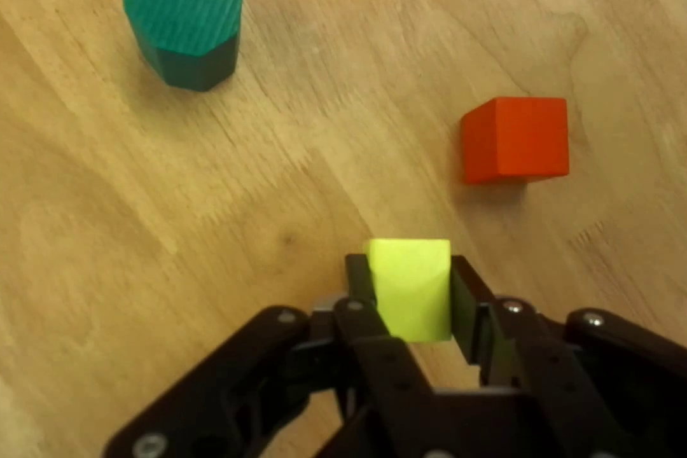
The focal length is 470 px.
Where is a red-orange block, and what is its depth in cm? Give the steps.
Location: (525, 139)
Opposite edges: (512, 97), (516, 180)
Span in the image = sqrt((516 - 512)**2 + (180 - 97)**2) = 83 px
Real span ~ 3.3 cm
Distance from the camera = focal length * real span / span in the image = 470 * 3.3 / 83 = 18.7 cm
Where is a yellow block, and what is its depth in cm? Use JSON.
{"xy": [410, 293], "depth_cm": 14.8}
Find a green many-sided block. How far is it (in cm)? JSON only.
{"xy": [187, 44], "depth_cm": 15.4}
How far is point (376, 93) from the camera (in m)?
0.206
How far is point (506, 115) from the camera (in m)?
0.186
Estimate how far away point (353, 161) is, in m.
0.204
